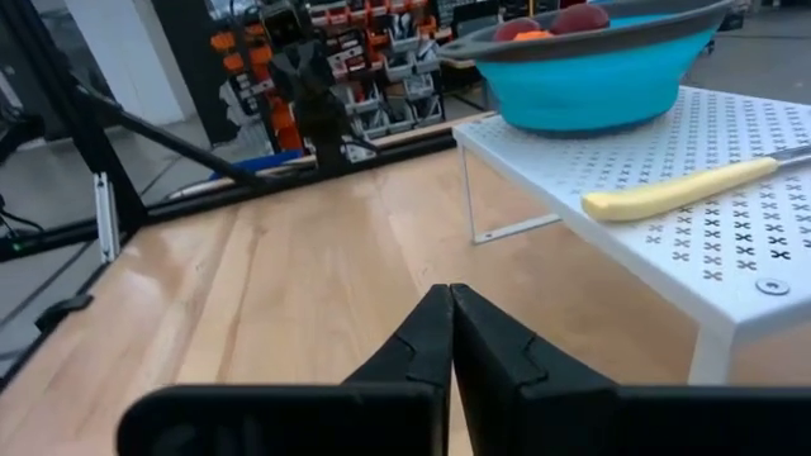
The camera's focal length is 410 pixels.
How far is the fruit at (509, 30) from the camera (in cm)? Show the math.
Actual size ≈ 3.5 cm
Endpoints: (494, 36), (534, 21)
Apparent size = √((534 − 494)² + (36 − 21)²) = 43 px
Distance from the camera = focal length × actual size / apparent size = 410 × 3.5 / 43 = 33.4 cm
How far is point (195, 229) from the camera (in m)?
0.673
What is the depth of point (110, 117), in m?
0.649
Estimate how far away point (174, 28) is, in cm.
402.9
